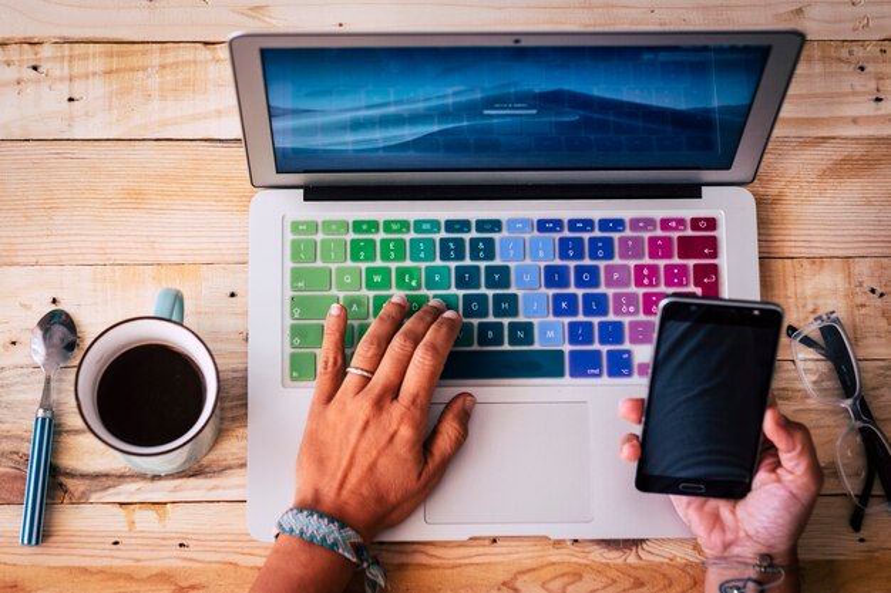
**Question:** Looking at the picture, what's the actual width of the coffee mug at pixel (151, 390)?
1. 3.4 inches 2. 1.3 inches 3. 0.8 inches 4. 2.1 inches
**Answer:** 1

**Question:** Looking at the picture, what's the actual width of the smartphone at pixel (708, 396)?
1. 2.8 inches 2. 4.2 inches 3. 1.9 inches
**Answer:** 1

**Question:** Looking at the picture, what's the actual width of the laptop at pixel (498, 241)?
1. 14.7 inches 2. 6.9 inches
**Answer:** 1

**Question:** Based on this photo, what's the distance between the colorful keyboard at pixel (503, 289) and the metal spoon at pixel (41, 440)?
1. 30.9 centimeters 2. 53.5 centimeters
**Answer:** 1

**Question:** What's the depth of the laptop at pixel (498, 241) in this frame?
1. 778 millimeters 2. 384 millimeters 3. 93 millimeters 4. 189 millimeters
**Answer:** 1

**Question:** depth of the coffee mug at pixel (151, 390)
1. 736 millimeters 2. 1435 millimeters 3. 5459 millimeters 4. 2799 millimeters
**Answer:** 1

